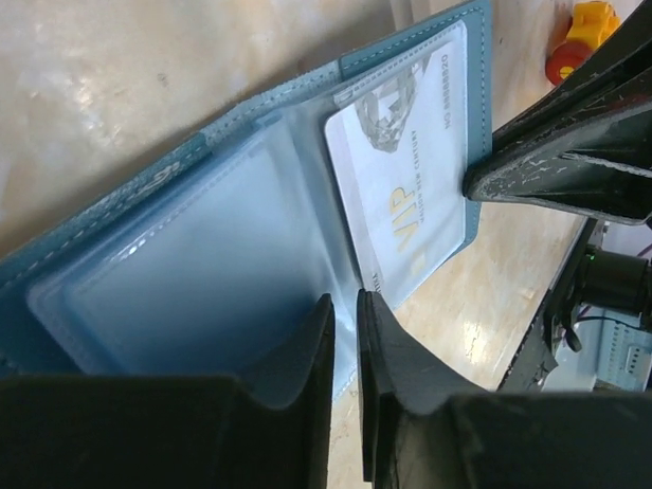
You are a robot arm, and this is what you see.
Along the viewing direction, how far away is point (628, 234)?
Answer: 21 in
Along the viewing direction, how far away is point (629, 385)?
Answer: 33 in
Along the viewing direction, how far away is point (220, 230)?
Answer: 4 in
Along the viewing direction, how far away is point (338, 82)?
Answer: 5 in
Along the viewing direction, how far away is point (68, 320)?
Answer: 3 in
